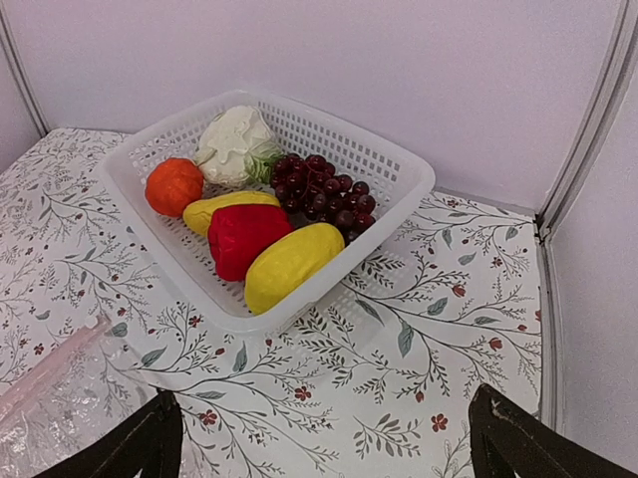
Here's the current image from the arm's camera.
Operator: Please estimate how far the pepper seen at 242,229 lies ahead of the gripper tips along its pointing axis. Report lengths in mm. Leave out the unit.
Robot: 240
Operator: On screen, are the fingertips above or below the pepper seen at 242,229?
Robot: below
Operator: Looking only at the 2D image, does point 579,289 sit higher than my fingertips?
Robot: yes
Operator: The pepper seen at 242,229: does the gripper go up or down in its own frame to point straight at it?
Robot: down
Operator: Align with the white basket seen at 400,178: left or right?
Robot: right
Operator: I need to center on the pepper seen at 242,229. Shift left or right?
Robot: left
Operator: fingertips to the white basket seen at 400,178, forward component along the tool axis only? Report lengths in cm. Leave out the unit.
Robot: 29.1
